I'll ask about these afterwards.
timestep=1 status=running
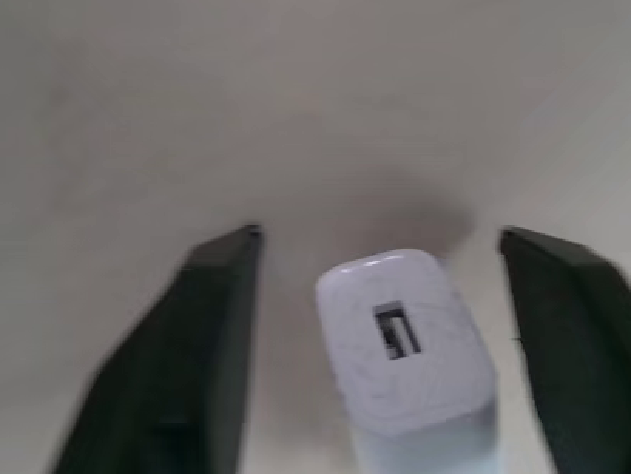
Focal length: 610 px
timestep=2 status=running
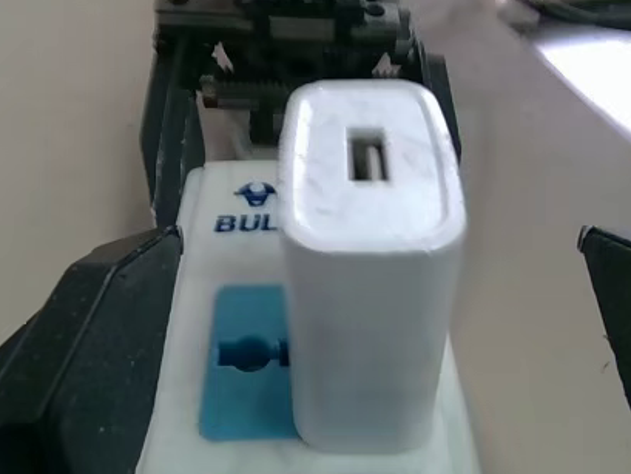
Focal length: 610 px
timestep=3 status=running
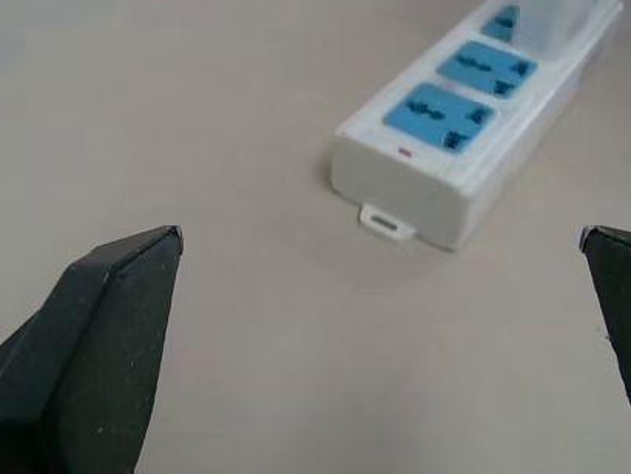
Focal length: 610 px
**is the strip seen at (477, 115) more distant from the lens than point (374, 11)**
No

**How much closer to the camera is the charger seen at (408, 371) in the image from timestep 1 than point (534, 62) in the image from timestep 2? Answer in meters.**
0.182 m

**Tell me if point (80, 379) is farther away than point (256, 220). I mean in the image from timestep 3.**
No

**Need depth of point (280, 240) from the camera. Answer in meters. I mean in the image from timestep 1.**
Roughly 0.108 m

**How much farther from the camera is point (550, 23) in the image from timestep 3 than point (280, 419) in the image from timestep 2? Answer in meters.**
0.153 m

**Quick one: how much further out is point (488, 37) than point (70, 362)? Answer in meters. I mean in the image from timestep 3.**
Roughly 0.223 m

